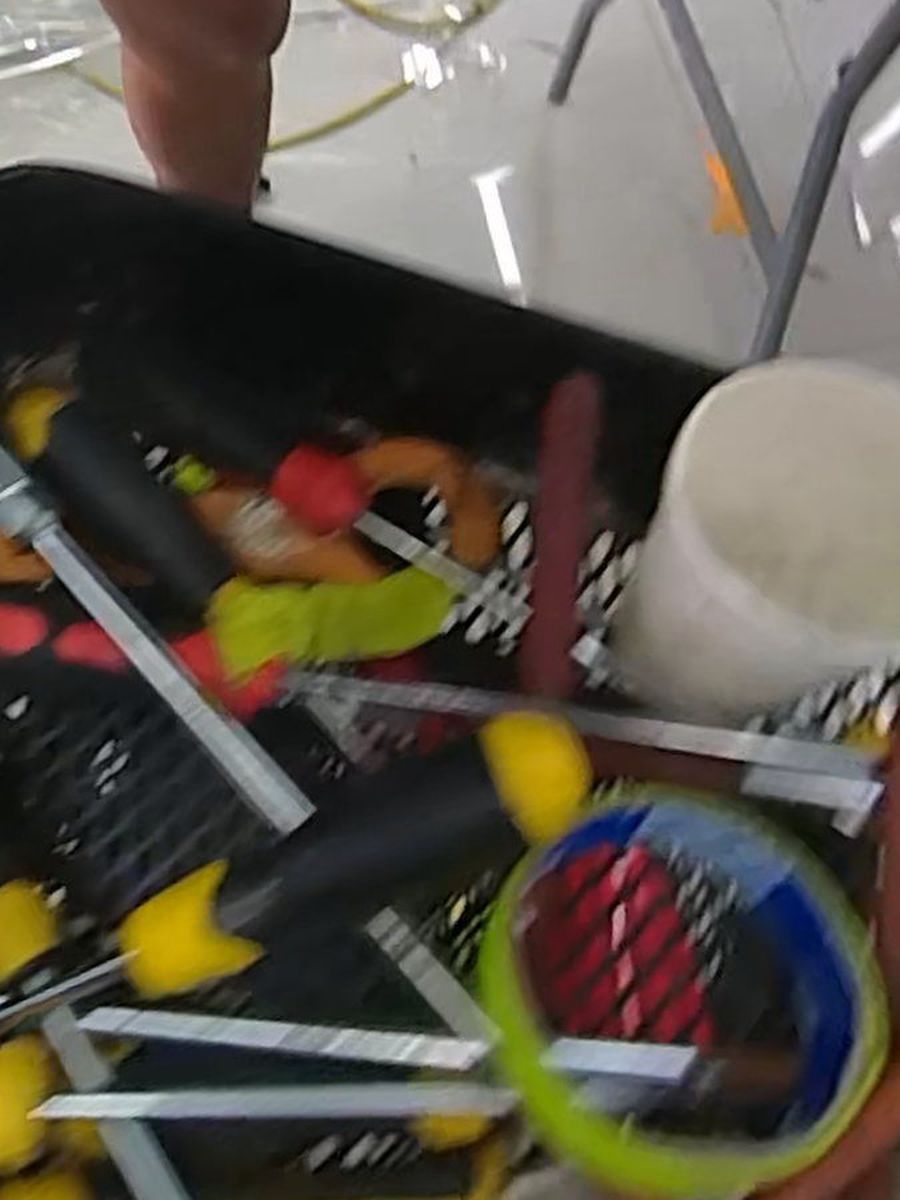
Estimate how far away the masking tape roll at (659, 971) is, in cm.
23.6
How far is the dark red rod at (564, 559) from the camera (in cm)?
26.5
